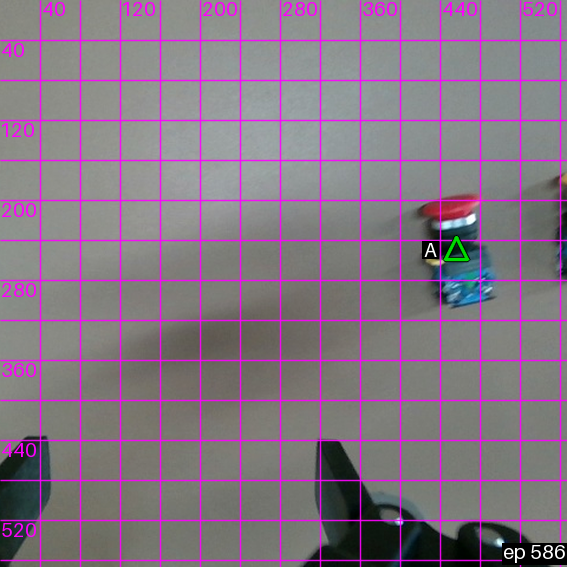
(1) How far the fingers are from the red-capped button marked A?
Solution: ~10.4 inches
